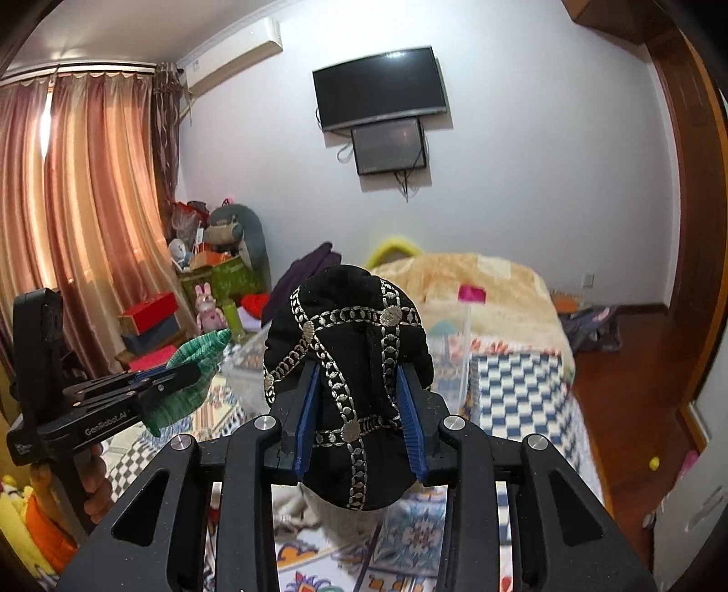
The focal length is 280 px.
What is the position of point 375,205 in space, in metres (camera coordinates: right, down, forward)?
(0.117, -0.578, 1.607)

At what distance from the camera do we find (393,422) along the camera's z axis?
0.108m

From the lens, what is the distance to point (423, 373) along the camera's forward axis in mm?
120

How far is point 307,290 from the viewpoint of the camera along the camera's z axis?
0.395 feet

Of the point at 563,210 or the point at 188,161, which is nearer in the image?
the point at 563,210

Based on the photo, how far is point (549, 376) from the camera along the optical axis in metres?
0.280

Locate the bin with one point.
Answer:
(460, 359)

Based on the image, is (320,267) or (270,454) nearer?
(270,454)

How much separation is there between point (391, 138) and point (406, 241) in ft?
2.018

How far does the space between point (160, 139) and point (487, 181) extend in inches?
92.52

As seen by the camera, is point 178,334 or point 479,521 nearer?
point 479,521

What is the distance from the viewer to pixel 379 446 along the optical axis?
103mm

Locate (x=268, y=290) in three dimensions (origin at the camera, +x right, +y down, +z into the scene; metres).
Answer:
(-0.648, -0.090, 2.024)

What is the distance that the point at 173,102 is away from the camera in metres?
1.512

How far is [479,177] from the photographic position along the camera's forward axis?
1358 mm

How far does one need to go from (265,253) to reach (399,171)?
103.7 cm

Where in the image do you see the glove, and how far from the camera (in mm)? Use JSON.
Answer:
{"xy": [196, 359], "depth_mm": 197}

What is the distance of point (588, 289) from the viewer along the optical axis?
1.376 metres

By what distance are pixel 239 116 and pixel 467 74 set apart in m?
1.547
